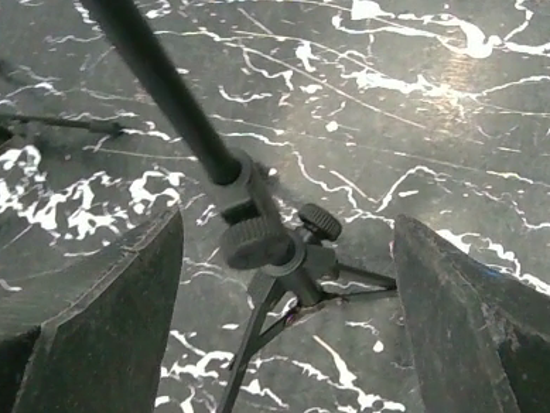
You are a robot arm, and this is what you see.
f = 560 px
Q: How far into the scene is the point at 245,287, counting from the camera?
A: ~36.2 cm
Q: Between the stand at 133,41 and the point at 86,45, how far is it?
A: ~35.2 cm
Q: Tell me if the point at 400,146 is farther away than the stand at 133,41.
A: Yes
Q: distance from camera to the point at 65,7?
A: ~45.0 cm
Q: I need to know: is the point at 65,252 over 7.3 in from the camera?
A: Yes
